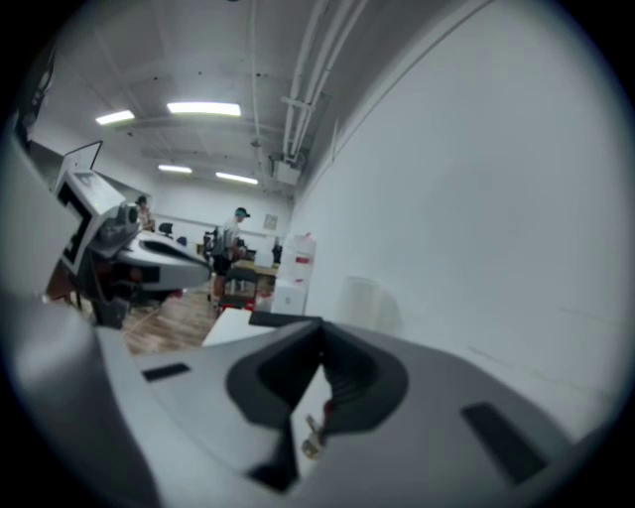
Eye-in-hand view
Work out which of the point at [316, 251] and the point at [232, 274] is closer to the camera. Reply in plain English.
The point at [316, 251] is closer to the camera.
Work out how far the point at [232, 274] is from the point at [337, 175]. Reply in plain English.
About 6.0 feet apart.
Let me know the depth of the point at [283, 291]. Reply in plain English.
I'd say 4.4 feet.
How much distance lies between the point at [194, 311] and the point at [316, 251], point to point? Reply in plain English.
Best guess: 7.0 feet.
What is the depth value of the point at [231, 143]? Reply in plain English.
Around 9.8 feet.
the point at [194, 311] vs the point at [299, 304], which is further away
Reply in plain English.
The point at [194, 311] lies farther out.
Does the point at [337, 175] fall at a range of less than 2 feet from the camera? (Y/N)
N
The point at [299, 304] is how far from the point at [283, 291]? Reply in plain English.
About 0.7 feet, straight-line.
